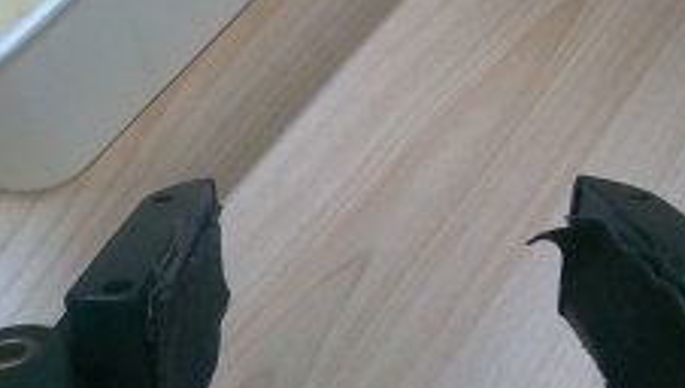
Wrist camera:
The z-distance from the camera to the point at (265, 374) is 7.9 inches.
The picture puts the point at (74, 65) at a depth of 6.9 inches.
The picture puts the point at (265, 92) at a depth of 9.4 inches.
Compared with the point at (37, 337), the point at (259, 334) is farther from the lens by 5.1 inches.
The distance between the lens and the point at (134, 119) is 9.1 inches.
The distance from the camera to the point at (313, 53) is 9.8 inches.
